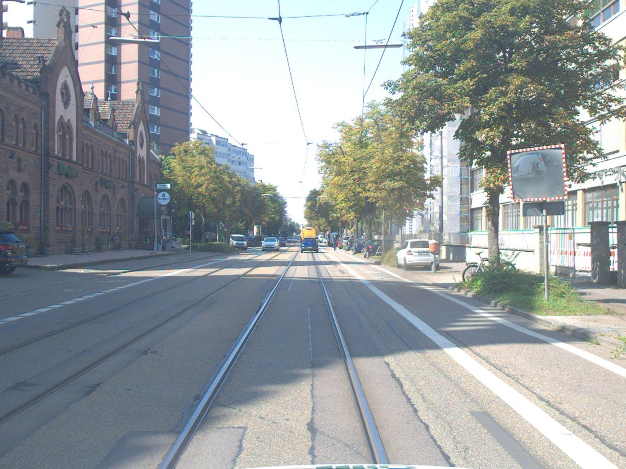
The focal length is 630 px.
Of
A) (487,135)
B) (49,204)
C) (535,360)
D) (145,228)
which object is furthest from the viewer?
(145,228)

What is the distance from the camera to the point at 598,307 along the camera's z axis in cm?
1315

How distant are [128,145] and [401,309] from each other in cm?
4244

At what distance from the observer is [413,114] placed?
17.7 meters

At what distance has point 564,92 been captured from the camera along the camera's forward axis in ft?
55.9

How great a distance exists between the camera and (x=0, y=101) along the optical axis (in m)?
30.3

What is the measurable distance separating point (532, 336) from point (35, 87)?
31.9m

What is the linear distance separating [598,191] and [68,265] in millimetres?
31806

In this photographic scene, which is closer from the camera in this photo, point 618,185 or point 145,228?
point 618,185

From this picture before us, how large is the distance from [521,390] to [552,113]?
12197 millimetres

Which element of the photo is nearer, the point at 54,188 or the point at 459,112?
the point at 459,112

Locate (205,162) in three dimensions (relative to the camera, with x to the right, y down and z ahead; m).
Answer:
(-10.57, -6.81, 62.37)

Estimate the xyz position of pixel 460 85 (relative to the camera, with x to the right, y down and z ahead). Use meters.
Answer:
(4.11, -3.97, 17.44)

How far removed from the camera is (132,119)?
53039 mm

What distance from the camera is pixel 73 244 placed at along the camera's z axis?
37.6 metres

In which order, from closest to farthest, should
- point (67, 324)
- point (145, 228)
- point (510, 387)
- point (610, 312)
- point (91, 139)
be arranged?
1. point (510, 387)
2. point (67, 324)
3. point (610, 312)
4. point (91, 139)
5. point (145, 228)

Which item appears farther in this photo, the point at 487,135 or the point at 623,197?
the point at 623,197

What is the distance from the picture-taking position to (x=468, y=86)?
693 inches

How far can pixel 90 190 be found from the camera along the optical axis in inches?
1684

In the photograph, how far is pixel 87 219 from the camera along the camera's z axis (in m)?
42.9

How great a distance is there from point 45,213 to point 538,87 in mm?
28091

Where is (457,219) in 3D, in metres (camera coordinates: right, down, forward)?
(16.19, -1.54, 70.01)

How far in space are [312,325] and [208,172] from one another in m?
52.9
